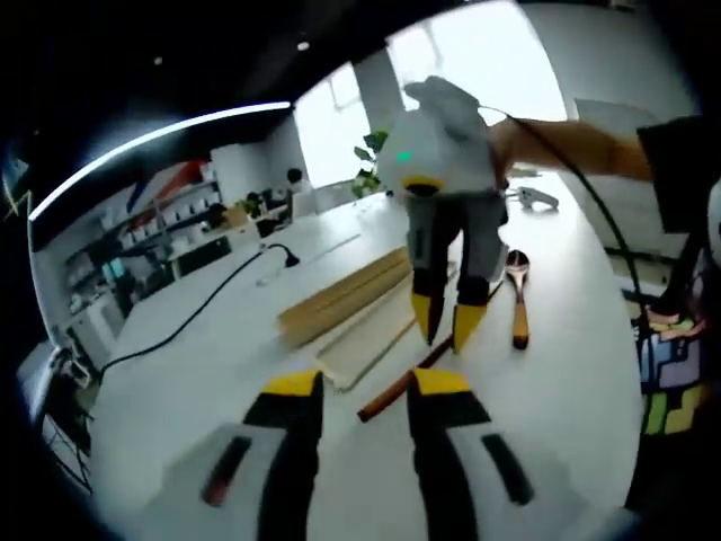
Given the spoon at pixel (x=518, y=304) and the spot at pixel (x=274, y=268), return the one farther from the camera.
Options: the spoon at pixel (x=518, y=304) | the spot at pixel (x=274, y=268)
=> the spot at pixel (x=274, y=268)
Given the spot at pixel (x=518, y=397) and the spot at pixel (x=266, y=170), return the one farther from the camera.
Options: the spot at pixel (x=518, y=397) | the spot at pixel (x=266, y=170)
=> the spot at pixel (x=266, y=170)
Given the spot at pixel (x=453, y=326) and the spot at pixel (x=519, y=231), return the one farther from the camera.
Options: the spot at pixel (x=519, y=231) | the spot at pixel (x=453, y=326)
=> the spot at pixel (x=519, y=231)
